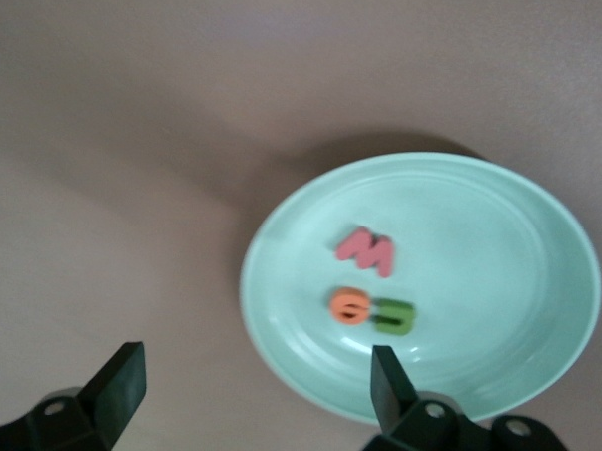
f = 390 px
Up/down (gripper camera) from the tool axis to the green plate seen at (524, 222): Up
the green plate seen at (524, 222) left/right of gripper: Right
